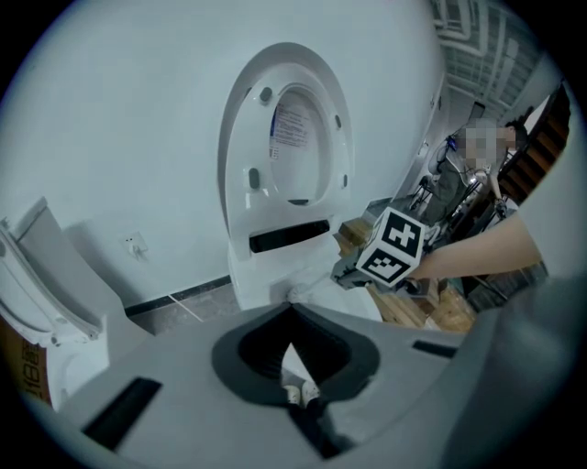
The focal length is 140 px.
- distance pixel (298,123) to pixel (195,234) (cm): 49
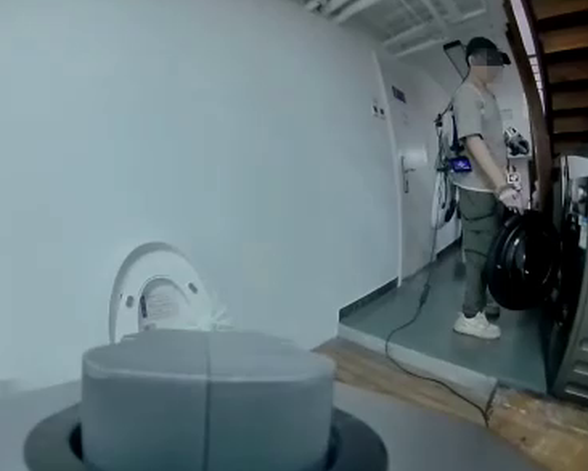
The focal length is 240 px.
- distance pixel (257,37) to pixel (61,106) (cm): 108
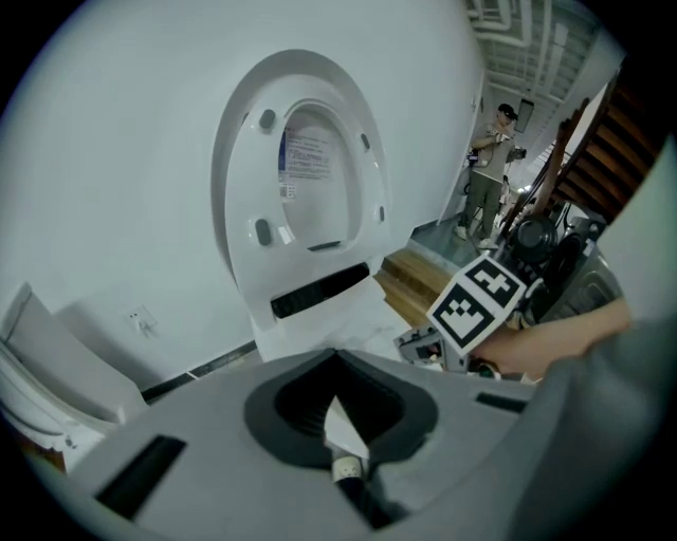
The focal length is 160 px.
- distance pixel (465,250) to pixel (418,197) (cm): 92
